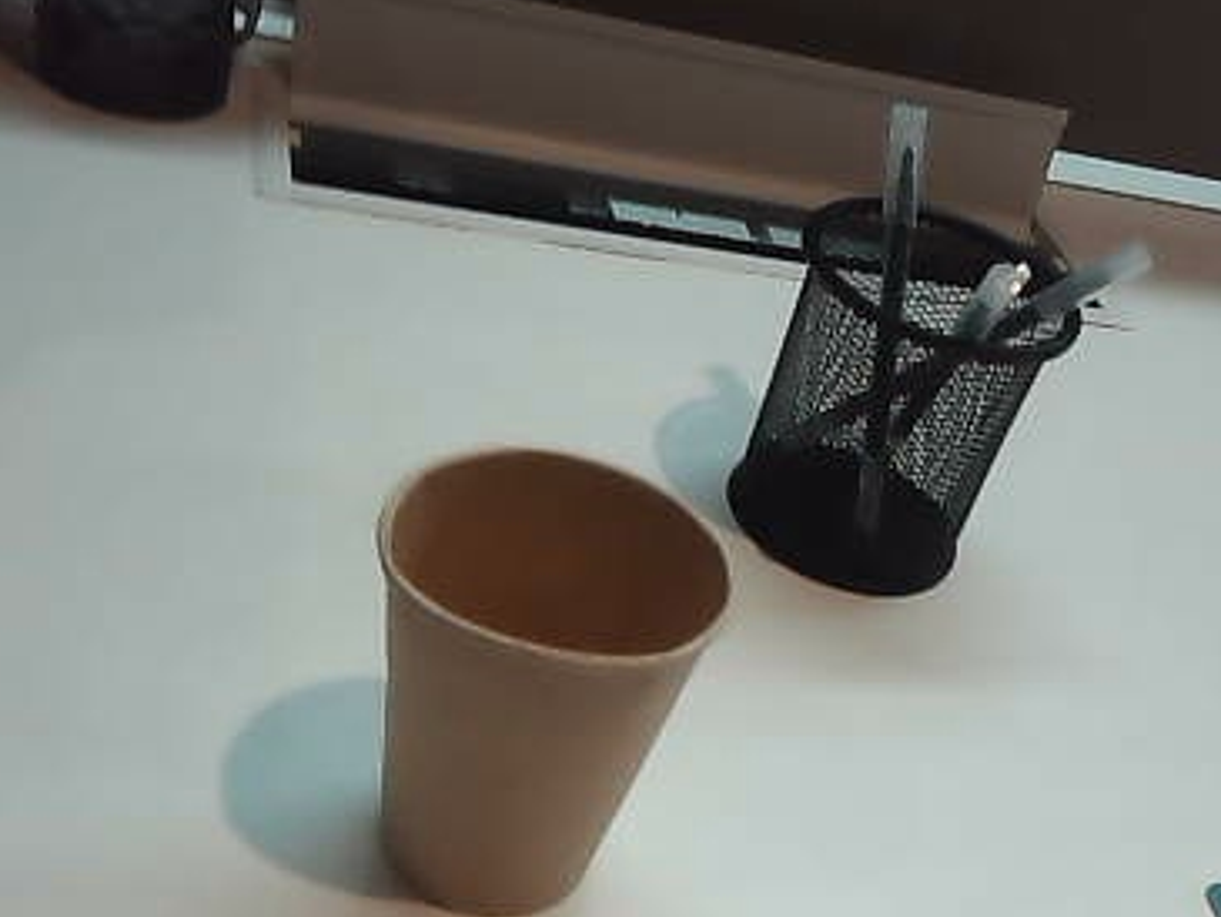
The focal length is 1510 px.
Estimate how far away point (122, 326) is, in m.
0.499
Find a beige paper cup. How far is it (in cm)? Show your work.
Position in the image: (553, 590)
Endpoints: (552, 452), (557, 898)
Size in pixels = sqrt((557 - 552)**2 + (898 - 452)**2) = 446 px
Actual size ~ 10.5 cm
Distance = focal length * actual size / size in pixels = 1510 * 10.5 / 446 = 35.5 cm
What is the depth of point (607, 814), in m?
0.350
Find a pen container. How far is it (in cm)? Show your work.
Position in the image: (928, 430)
Endpoints: (851, 586), (961, 218)
Size in pixels = sqrt((961 - 851)**2 + (586 - 218)**2) = 384 px
Actual size ~ 12.7 cm
Distance = focal length * actual size / size in pixels = 1510 * 12.7 / 384 = 49.9 cm
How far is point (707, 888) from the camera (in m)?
0.388
